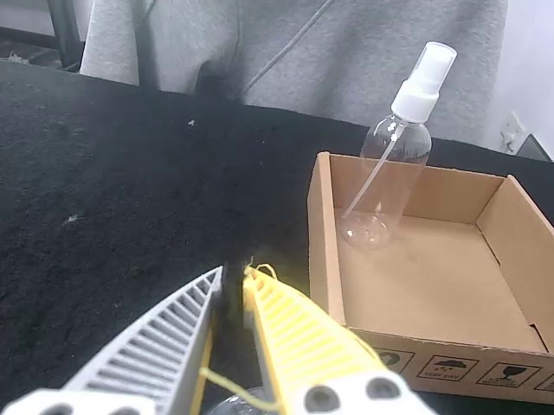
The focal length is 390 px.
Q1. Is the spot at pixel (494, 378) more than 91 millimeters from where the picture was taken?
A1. yep

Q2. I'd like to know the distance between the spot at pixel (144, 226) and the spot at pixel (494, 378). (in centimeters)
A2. 24.7 centimeters or so.

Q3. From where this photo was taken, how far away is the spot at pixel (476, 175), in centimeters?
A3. It's 30.6 centimeters away.

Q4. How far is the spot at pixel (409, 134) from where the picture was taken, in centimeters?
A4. Maybe 25.1 centimeters.

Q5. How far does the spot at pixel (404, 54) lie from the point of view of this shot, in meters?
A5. That's 0.491 meters.

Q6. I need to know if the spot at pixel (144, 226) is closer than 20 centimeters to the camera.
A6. nope

